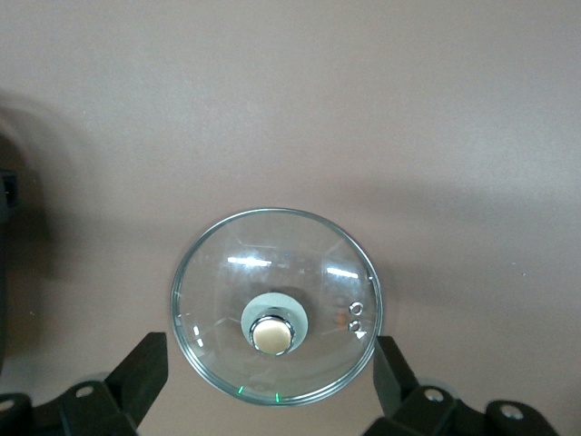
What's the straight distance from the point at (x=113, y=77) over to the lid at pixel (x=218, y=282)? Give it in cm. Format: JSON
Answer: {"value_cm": 24.3}
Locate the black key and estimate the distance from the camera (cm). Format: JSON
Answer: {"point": null, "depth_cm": null}
